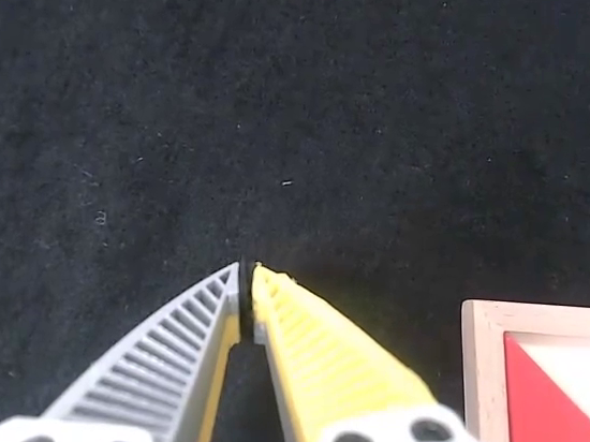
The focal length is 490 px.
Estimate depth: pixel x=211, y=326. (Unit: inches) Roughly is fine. approximately 4in
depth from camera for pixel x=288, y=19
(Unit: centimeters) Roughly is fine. approximately 19cm
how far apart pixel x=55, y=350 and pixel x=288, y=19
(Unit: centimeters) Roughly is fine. approximately 15cm
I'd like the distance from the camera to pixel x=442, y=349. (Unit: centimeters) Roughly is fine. approximately 17cm
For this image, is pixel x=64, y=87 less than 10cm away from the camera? nope
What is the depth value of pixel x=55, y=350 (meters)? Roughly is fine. approximately 0.15m
